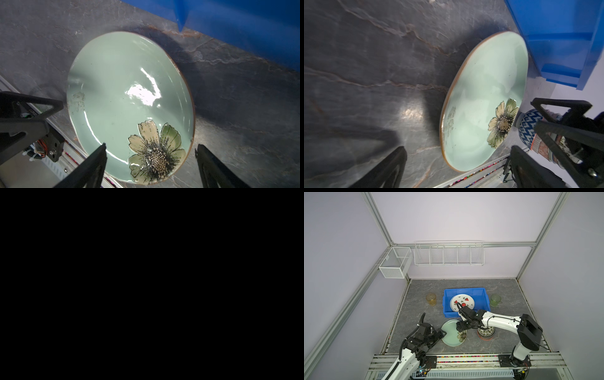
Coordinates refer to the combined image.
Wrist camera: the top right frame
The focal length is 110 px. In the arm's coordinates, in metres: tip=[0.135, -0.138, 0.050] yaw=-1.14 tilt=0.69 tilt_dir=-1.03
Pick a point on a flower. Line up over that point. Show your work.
Flower: pixel (503, 124)
Spot straight below the gripper: (443, 140)
Gap right in the image ~ 0.146 m
Gap up in the image ~ -0.057 m (as if seen from straight overhead; perspective puts the point's pixel above the landing spot)
Image right, in the arm's axes = (cos(yaw), sin(yaw)) = (cos(-1.14), sin(-1.14)) = (0.418, -0.909)
Image up, in the arm's axes = (-sin(yaw), cos(yaw)) = (0.909, 0.418)
Move = gap right * image right + gap up * image up = 0.146 * (0.418, -0.909) + (-0.057) * (0.909, 0.418) = (0.009, -0.157) m
New position = tip + move = (0.135, -0.138) + (0.009, -0.157) = (0.144, -0.295) m
Length of the move = sqrt(0.009**2 + (-0.157)**2) = 0.157 m
Lined up before moving (within 0.02 m)? 0.157 >= 0.02, so no
